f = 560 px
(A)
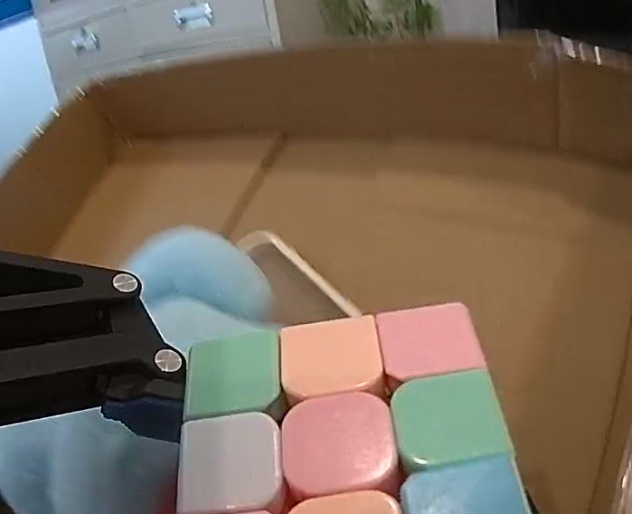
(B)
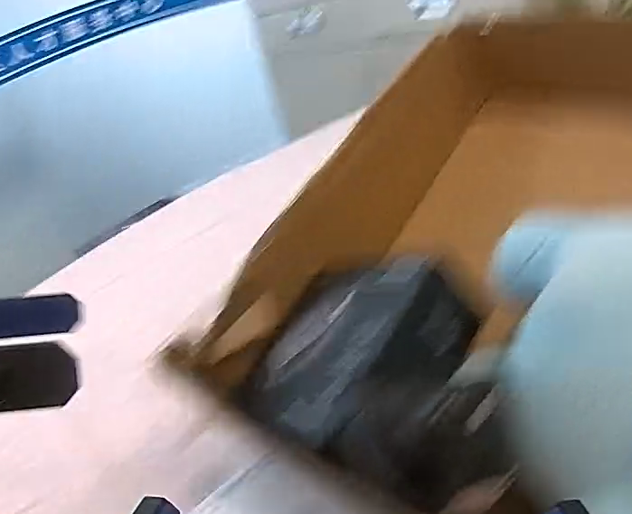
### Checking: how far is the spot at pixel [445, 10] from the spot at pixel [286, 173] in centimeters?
My estimate is 61.8 cm.

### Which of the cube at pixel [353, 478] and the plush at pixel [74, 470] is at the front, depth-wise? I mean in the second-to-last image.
I'd say the cube.

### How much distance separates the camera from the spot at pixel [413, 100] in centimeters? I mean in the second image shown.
Approximately 37.5 cm.

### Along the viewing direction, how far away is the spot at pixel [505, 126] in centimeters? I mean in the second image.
The spot at pixel [505, 126] sits about 40.4 cm away.

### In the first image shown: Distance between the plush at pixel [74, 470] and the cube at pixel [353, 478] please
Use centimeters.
Estimated: 14.6 cm.

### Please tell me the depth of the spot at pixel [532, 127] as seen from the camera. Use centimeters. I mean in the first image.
Somewhere near 31.4 cm.

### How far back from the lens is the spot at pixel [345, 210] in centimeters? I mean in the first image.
About 33.8 cm.

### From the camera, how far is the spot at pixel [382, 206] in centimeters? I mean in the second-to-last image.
Its depth is about 33.1 cm.

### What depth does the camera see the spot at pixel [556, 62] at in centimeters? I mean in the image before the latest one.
Somewhere near 27.5 cm.

